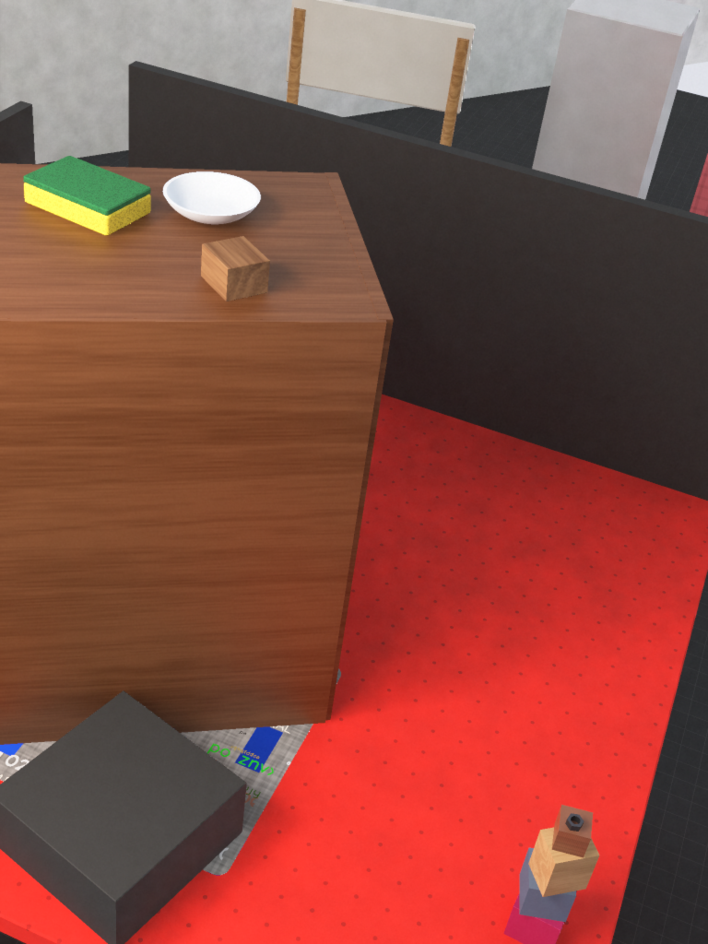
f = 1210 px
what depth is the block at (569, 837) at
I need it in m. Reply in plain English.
Approximately 1.03m.
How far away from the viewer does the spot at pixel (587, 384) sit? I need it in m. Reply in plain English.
That's 1.67m.
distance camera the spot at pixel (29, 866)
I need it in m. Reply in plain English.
Its depth is about 1.11m.
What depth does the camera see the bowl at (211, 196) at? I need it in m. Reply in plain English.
Close to 1.12m.
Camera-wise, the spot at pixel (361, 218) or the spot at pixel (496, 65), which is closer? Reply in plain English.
It looks like the spot at pixel (361, 218) is nearer.
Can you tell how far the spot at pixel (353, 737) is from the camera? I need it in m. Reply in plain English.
About 1.30m from the camera.
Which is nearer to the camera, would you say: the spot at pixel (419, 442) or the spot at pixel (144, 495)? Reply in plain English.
The spot at pixel (144, 495), by the look of it.
